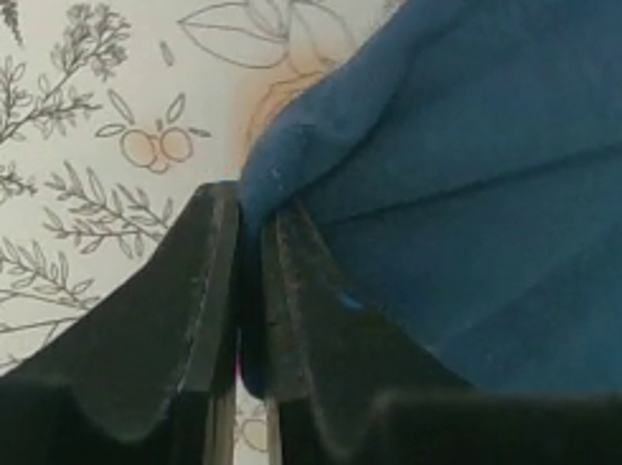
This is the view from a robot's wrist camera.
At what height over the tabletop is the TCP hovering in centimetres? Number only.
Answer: 6.6
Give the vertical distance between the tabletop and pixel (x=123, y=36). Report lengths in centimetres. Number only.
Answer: 0.0
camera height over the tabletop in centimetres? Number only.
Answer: 19.0
